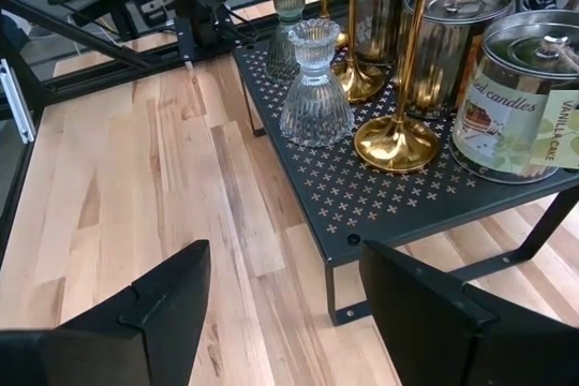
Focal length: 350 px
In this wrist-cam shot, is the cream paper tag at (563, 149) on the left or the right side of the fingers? right
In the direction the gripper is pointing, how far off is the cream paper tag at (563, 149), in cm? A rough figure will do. 11
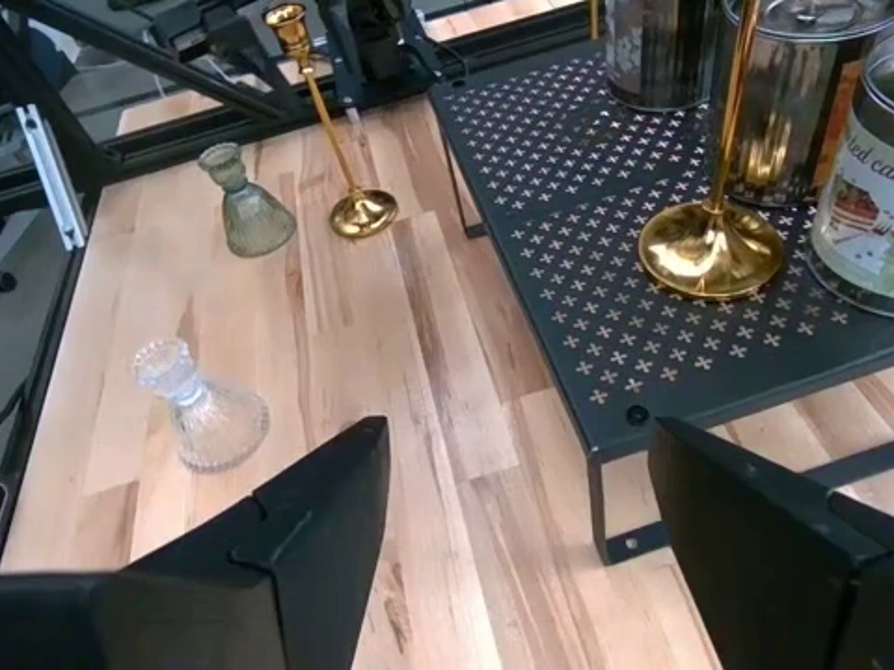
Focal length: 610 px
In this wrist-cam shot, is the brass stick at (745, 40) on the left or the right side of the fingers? right
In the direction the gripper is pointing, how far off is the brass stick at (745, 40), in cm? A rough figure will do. 15
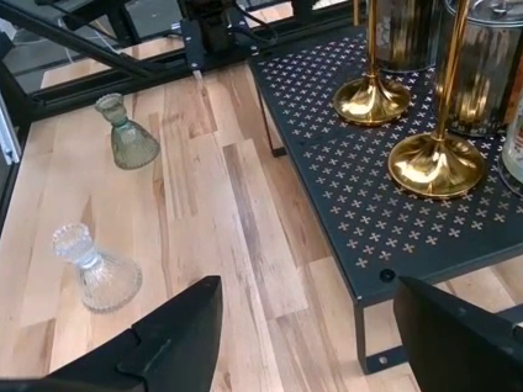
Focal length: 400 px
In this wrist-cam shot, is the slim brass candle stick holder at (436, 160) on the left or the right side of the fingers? right
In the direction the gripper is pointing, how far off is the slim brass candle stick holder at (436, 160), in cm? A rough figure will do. 18
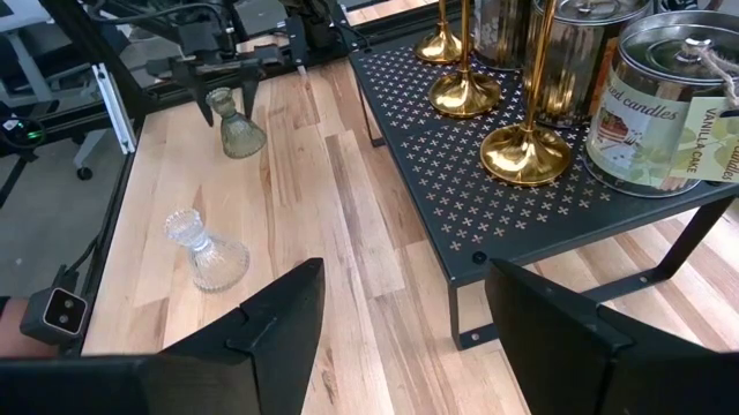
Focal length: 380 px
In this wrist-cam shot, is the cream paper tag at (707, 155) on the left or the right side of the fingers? right
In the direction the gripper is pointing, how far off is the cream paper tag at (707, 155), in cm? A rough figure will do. 11
